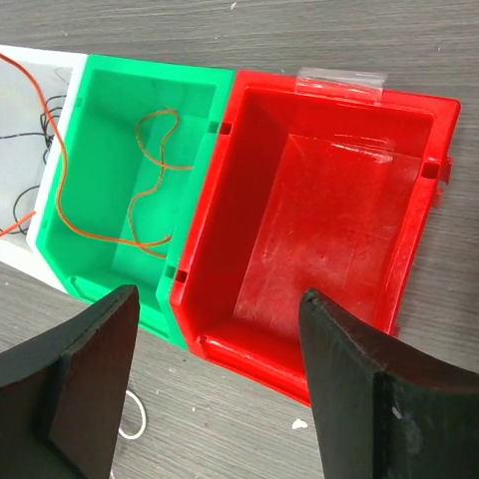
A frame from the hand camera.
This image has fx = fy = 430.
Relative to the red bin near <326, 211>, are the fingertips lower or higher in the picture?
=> lower
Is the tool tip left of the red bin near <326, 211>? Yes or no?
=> yes
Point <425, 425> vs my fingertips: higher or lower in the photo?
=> lower
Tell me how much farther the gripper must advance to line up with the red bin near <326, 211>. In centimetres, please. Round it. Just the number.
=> 13
